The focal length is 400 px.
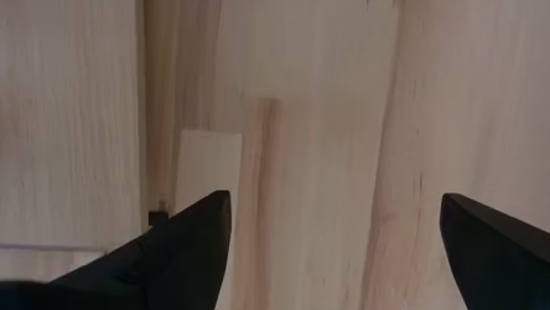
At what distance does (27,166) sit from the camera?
23.2cm

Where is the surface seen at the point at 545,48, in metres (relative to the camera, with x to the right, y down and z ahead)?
(0.179, -0.070, 0.247)

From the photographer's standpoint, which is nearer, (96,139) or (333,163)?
(96,139)

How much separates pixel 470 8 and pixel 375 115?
92 millimetres

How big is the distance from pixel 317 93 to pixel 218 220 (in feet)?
0.60

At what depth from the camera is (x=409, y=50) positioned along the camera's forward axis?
0.25 metres

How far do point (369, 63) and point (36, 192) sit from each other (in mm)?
211

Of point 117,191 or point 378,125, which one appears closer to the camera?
point 117,191

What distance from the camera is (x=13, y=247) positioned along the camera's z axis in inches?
9.53

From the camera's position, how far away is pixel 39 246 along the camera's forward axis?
241mm

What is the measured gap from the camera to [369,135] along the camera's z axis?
0.869 ft

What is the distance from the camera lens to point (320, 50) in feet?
0.84

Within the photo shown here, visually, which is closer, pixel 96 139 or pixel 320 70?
pixel 96 139

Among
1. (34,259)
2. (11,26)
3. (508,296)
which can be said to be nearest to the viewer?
(508,296)

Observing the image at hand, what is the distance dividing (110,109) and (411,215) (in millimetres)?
202

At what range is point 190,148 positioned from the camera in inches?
10.76

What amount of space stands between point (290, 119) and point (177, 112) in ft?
0.24

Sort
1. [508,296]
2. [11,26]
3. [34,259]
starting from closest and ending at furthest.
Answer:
[508,296], [11,26], [34,259]

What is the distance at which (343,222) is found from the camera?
10.92 inches

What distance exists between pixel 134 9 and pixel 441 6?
0.604ft

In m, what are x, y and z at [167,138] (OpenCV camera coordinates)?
(-0.070, -0.011, 0.273)

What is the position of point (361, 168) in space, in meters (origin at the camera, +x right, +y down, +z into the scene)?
(0.059, 0.009, 0.269)

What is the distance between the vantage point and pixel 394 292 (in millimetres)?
285
